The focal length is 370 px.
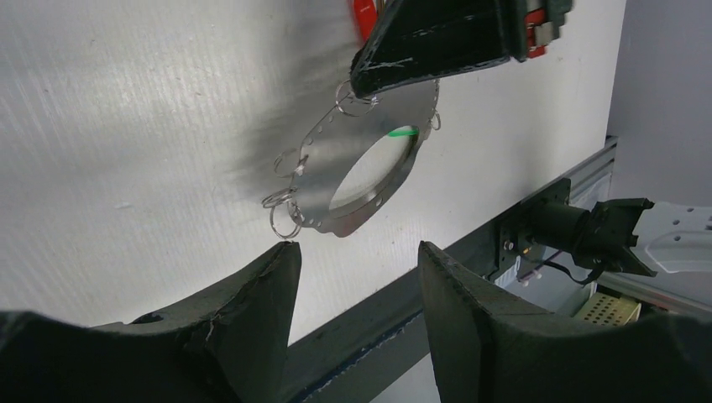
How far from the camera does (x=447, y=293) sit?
99mm

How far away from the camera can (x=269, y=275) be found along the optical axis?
10.5cm

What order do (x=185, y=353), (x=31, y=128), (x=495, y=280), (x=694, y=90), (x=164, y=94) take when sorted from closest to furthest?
(x=185, y=353) < (x=31, y=128) < (x=164, y=94) < (x=495, y=280) < (x=694, y=90)

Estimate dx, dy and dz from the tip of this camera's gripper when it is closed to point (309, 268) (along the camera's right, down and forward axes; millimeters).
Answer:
(-39, 32, 140)

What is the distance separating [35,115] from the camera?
0.165m

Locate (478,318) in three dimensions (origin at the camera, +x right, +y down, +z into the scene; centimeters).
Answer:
(2.4, 2.3, 7.5)

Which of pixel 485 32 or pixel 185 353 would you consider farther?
pixel 485 32

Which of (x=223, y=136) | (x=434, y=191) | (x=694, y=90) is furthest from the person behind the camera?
(x=694, y=90)

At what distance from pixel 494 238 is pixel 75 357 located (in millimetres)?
471

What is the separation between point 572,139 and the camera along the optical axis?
1.762ft

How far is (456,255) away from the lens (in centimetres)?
41.9

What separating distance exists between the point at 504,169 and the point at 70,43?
0.410 m

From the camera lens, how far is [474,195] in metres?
0.414

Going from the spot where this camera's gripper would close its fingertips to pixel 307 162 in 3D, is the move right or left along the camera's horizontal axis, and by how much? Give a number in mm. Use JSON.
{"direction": "left", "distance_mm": 30}

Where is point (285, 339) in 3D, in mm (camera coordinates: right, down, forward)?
(-26, 47, 127)

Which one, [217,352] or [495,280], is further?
[495,280]

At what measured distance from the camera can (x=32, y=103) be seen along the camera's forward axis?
6.45 inches

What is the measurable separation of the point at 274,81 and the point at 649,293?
2.647ft

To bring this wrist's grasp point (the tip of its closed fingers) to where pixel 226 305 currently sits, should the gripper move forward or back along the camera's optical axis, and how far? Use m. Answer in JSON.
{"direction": "back", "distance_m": 0.068}

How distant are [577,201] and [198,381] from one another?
0.653m

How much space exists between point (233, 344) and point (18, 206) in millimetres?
164

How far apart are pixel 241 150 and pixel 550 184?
450 millimetres

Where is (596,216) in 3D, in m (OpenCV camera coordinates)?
(0.282, 0.014, 0.432)

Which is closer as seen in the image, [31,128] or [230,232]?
[31,128]

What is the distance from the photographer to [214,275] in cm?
23.9

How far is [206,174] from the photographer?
222 millimetres

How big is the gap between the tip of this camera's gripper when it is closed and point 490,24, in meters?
0.118
